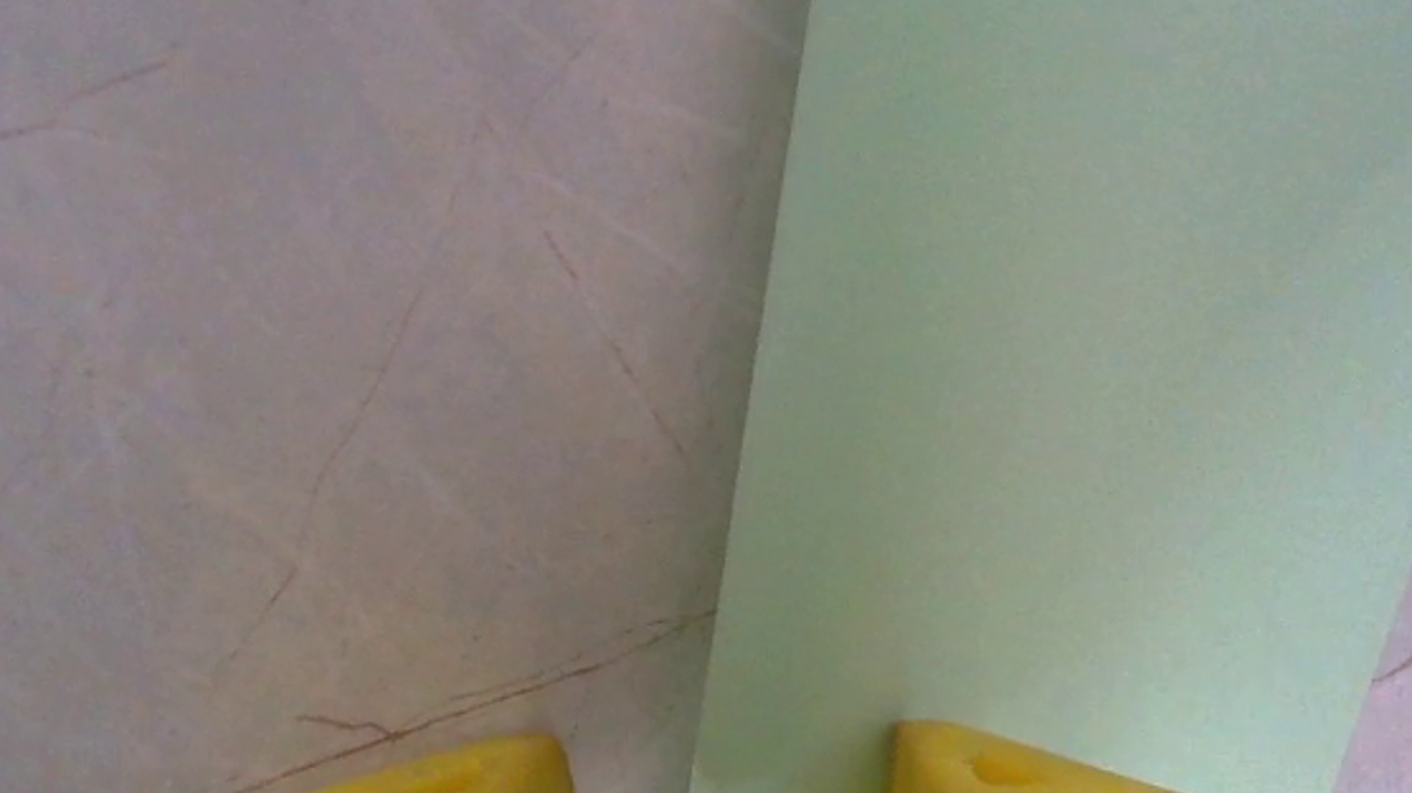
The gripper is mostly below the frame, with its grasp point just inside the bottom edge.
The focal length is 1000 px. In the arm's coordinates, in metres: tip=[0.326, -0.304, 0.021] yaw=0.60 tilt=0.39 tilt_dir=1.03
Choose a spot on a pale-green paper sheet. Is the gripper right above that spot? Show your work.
Pale-green paper sheet: pixel (1154, 244)
Spot straight below the gripper: (705, 755)
Error right in the image ≈ 0.044 m
Error up in the image ≈ 0.047 m
Image right, in the arm's axes = (cos(yaw), sin(yaw)) = (cos(0.60), sin(0.60)) = (0.825, 0.565)
Image up, in the arm's axes = (-sin(yaw), cos(yaw)) = (-0.565, 0.825)
Move = error right * image right + error up * image up = 0.044 * (0.825, 0.565) + 0.047 * (-0.565, 0.825) = (0.010, 0.064) m
Goal = tip + move = (0.326, -0.304) + (0.010, 0.064) = (0.336, -0.240) m
Distance to move = sqrt(0.010^2 + 0.064^2) = 0.065 m
Lined up (within 0.02 m)? 0.065 >= 0.02, so no
